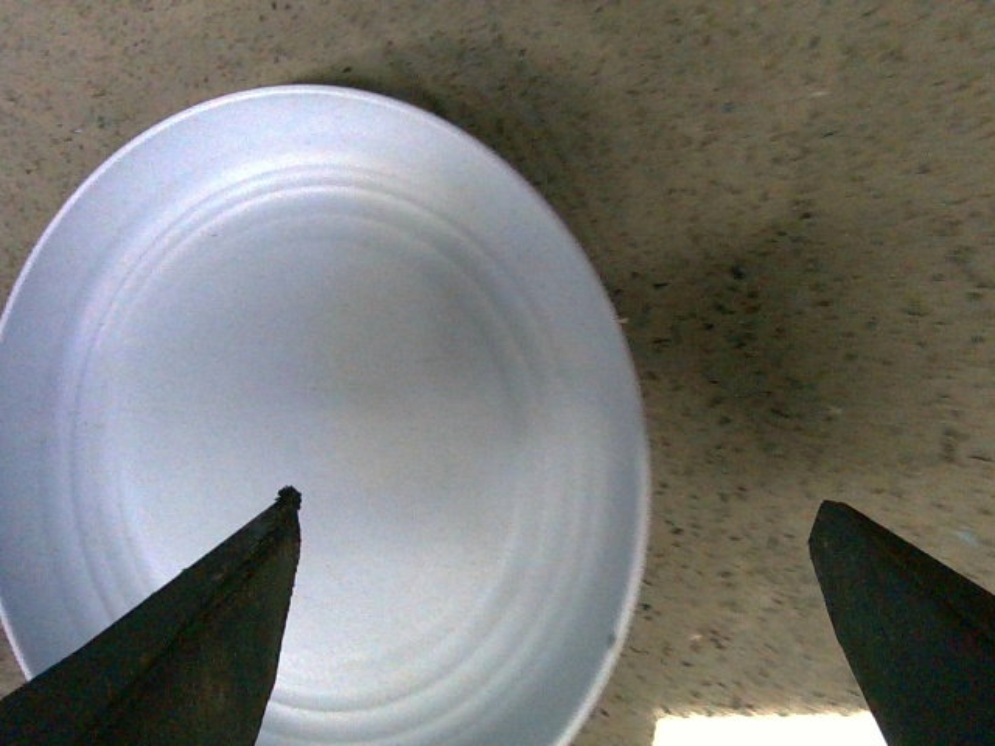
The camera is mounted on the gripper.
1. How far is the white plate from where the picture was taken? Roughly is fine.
19 cm.
